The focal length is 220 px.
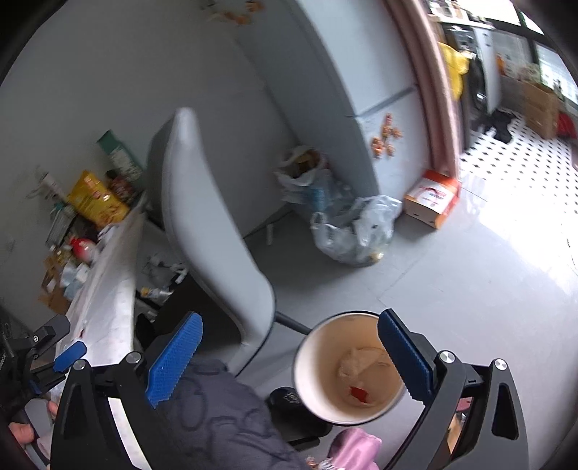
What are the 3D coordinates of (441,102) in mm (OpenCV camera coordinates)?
(648, -619, 617)

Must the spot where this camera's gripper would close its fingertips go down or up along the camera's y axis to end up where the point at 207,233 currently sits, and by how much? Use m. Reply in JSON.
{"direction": "up", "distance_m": 0.061}

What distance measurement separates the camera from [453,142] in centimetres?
72.9

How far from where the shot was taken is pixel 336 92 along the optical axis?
0.59 metres

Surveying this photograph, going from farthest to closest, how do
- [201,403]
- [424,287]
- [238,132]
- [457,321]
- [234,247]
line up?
[238,132] → [424,287] → [457,321] → [234,247] → [201,403]

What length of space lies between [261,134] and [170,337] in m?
1.15

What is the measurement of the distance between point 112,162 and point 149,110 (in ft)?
0.96

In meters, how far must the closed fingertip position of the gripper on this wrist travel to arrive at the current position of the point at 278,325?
0.87

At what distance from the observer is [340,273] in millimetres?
983

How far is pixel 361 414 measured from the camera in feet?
1.19

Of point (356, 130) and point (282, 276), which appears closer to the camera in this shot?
point (356, 130)

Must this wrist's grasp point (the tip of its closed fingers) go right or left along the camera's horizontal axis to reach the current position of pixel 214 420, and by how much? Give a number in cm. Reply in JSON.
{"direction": "left", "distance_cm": 8.5}

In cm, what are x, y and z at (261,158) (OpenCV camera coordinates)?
(-15.0, -47.9, 111.4)

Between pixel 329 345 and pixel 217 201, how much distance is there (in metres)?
0.41

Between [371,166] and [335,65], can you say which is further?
[371,166]

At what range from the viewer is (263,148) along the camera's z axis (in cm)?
108.5

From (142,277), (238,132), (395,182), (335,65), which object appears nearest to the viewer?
(335,65)

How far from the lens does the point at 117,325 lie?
261 millimetres

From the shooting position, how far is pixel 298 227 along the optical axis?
127.8 centimetres

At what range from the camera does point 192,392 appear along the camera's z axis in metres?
0.21

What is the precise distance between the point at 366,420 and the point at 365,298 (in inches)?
23.95

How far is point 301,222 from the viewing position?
1291 mm

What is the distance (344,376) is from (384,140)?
828 mm

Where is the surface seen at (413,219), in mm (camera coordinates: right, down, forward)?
(609, -141, 966)

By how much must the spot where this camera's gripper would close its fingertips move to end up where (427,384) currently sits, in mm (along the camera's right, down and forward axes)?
(49, 12, -72)

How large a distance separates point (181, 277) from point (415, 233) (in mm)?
1225

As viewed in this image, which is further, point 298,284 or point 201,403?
point 298,284
